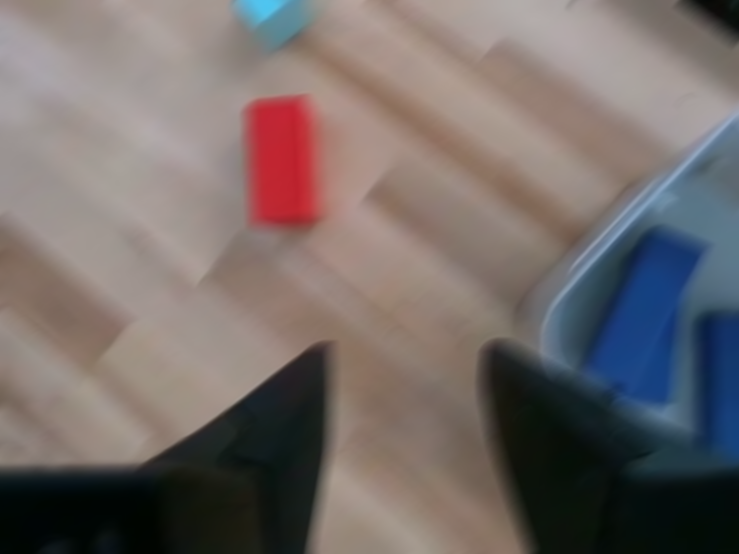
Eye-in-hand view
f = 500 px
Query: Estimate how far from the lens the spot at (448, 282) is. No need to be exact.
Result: Looking through the camera, the spot at (448, 282) is about 11 inches away.
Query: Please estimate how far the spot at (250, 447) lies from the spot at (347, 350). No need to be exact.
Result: The real-world distance between the spot at (250, 447) and the spot at (347, 350) is approximately 8 inches.
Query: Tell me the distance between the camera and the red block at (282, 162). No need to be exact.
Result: Seen from the camera, the red block at (282, 162) lies at a depth of 10 inches.
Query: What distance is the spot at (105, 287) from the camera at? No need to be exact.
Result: The estimated depth of the spot at (105, 287) from the camera is 11 inches.
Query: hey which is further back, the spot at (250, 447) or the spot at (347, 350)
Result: Of the spot at (250, 447) and the spot at (347, 350), the one farther from the camera is the spot at (347, 350).
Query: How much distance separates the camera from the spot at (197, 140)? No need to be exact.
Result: The z-distance from the camera to the spot at (197, 140) is 11 inches.
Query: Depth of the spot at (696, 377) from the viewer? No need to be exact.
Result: Measured from the camera, the spot at (696, 377) is 10 inches away.
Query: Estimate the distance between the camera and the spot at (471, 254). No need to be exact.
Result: The depth of the spot at (471, 254) is 11 inches.
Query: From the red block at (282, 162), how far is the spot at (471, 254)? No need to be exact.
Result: The distance from the red block at (282, 162) to the spot at (471, 254) is 4 inches.
